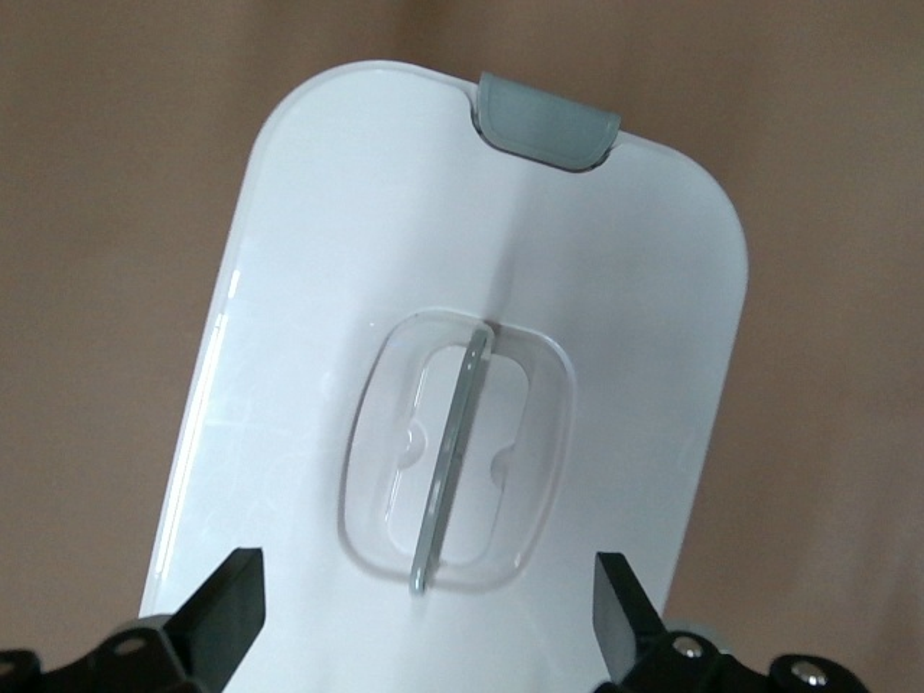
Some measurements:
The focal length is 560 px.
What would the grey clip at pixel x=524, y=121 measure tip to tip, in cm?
~6.4 cm
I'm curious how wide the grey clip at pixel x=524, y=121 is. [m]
~0.030 m
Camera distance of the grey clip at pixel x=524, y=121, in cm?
~24.9 cm
